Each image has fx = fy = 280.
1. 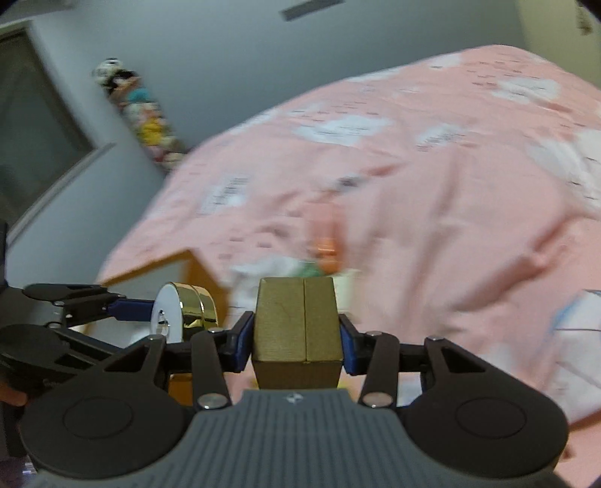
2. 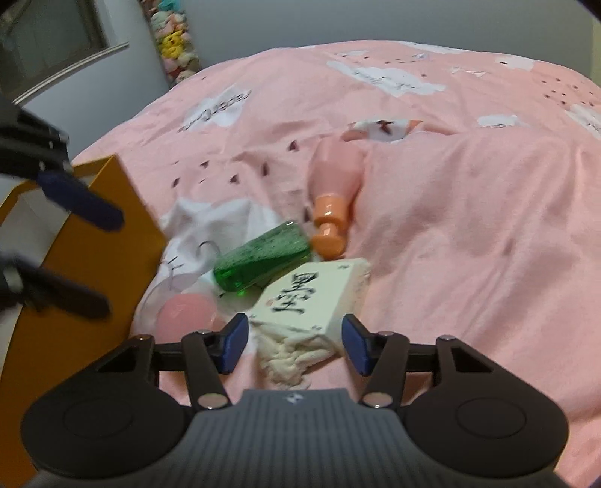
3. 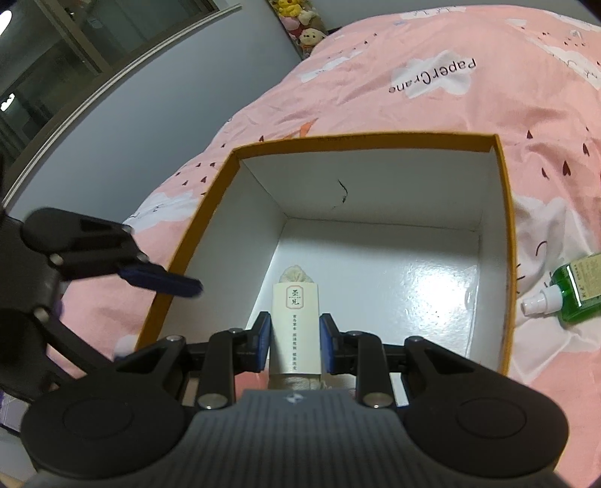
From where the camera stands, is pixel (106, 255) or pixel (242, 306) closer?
pixel (106, 255)
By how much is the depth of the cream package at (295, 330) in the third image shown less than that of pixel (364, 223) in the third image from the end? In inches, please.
7.9
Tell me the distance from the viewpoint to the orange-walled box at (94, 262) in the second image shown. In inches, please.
6.4
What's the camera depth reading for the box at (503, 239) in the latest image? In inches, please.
4.8
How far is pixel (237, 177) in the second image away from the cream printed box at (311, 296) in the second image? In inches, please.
6.1
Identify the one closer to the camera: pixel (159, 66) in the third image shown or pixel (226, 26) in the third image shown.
pixel (159, 66) in the third image shown
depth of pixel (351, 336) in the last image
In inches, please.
4.0
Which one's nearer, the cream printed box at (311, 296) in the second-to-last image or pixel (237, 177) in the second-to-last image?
cream printed box at (311, 296) in the second-to-last image
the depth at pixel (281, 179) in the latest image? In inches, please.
10.1
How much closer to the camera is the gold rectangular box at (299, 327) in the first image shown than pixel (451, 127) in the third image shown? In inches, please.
6.9
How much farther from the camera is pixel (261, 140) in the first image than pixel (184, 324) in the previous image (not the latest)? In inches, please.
19.3
